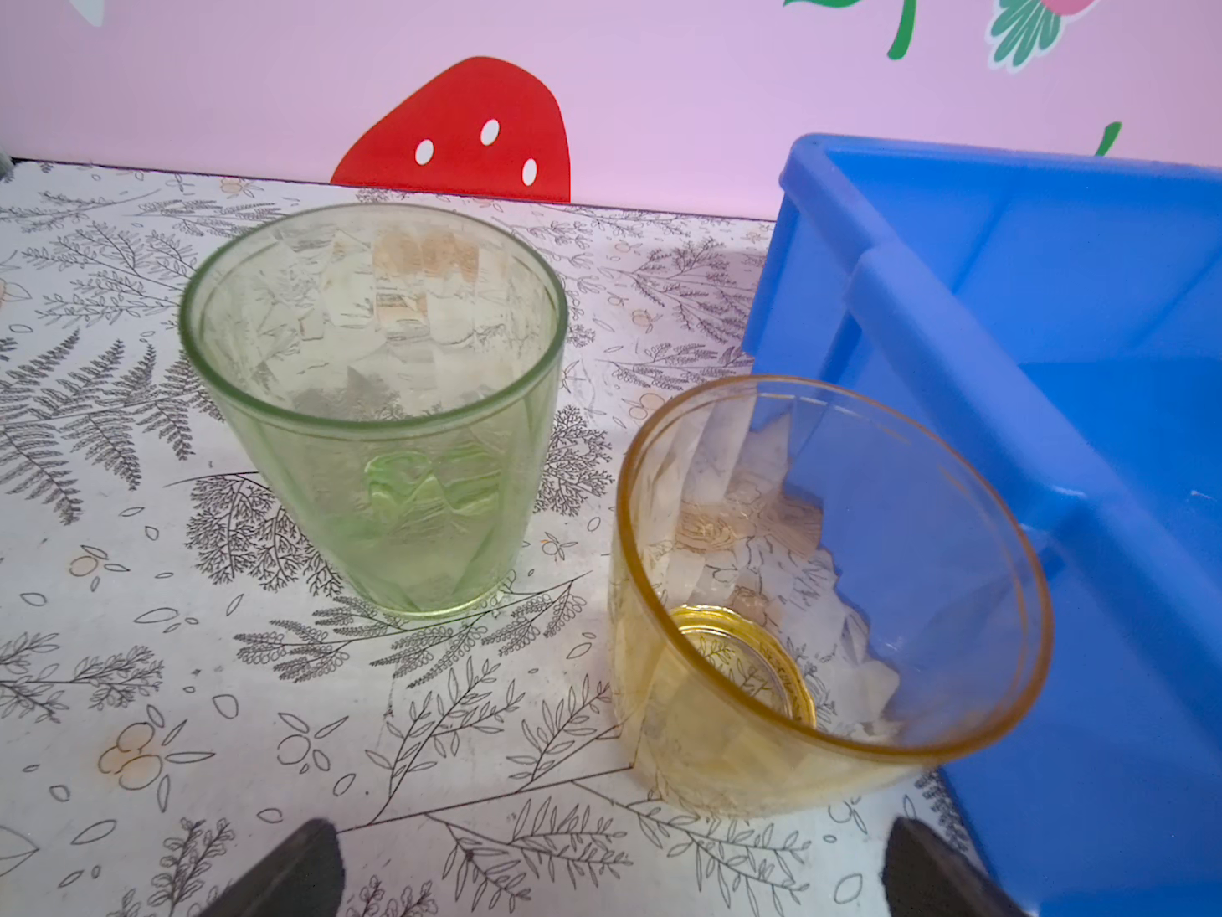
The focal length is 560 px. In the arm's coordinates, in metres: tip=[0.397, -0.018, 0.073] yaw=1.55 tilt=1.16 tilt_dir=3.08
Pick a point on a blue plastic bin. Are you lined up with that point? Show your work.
Blue plastic bin: pixel (1162, 337)
Where the gripper would land if lowered vertically: (589, 914)
Gap right in the picture ≈ 0.326 m
Gap up in the picture ≈ 0.263 m
Picture right, in the arm's axes = (cos(yaw), sin(yaw)) = (cos(1.55), sin(1.55)) = (0.021, 1.000)
Picture up, in the arm's axes = (-sin(yaw), cos(yaw)) = (-1.000, 0.021)
Move = gap right × picture right + gap up × picture up = 0.326 × (0.021, 1.000) + 0.263 × (-1.000, 0.021) = (-0.256, 0.332) m
New position = tip + move = (0.397, -0.018) + (-0.256, 0.332) = (0.141, 0.314) m
Distance to move = √((-0.256)² + 0.332²) = 0.419 m
Lined up (within 0.02 m)? 0.419 ≥ 0.02, so no
